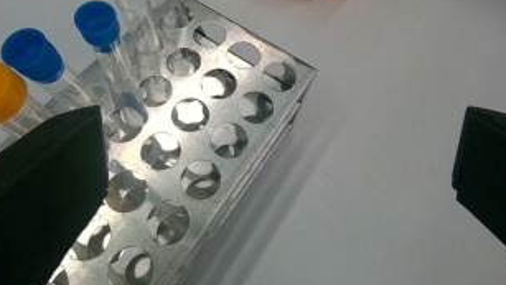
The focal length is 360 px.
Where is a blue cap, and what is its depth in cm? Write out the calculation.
Pixel: (30, 55)
Edges: (23, 73), (45, 38)
Span in pixels = sqrt((45 - 23)^2 + (73 - 38)^2) = 41 px
Real span ≈ 1.5 cm
Distance from the camera = focal length * real span / span in pixels = 360 * 1.5 / 41 = 13.2 cm
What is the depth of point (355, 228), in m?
0.231
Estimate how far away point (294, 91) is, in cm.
19.1
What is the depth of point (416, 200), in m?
0.244
